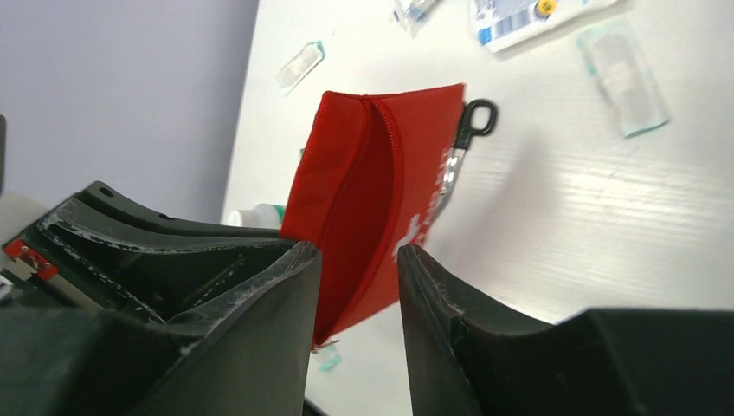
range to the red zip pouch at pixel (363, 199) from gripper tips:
5 centimeters
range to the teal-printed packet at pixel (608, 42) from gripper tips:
26 centimeters
